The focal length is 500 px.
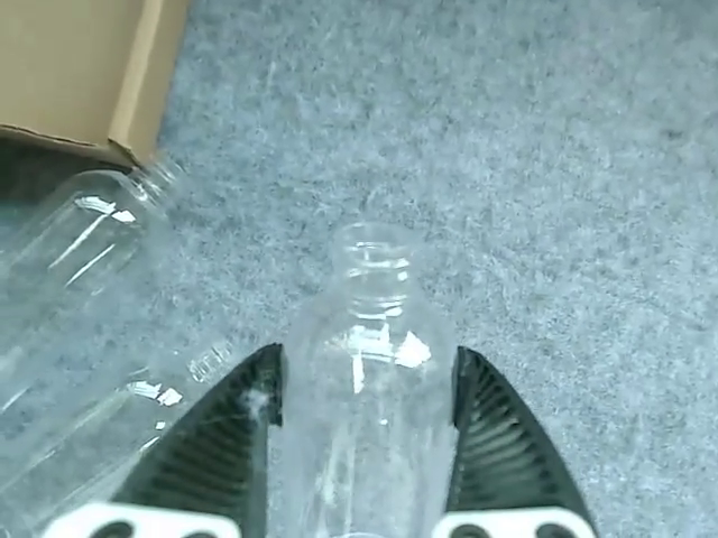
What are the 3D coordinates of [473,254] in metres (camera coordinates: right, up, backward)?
(0.046, 0.007, -0.227)

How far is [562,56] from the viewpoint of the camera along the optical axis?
240 millimetres

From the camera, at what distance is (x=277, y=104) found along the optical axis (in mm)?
213

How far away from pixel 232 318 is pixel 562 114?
176 mm

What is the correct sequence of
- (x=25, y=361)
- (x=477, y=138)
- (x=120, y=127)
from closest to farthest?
(x=120, y=127)
(x=25, y=361)
(x=477, y=138)

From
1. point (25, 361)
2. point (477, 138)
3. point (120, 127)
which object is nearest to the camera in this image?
point (120, 127)

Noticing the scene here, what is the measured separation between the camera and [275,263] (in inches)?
8.28

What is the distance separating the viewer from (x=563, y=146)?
0.238 meters

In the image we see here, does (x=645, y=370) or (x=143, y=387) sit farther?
(x=645, y=370)

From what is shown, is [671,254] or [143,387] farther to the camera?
[671,254]

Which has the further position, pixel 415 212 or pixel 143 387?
pixel 415 212

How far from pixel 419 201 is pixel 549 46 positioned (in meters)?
0.099

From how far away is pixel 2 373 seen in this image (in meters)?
0.190

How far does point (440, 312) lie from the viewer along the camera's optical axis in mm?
223

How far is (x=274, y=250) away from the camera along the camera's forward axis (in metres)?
0.211

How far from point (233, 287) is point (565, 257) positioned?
0.150 meters

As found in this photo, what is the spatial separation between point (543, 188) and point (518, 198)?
0.013m

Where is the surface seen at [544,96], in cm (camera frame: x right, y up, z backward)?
(8.1, 8.1, -23.7)

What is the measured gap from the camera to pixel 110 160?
0.189m

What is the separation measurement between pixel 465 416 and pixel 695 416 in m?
0.206

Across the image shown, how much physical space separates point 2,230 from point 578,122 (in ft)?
0.814

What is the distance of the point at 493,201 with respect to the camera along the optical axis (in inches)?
9.04

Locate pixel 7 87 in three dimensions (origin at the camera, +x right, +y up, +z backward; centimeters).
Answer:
(-14.0, 7.0, -19.3)
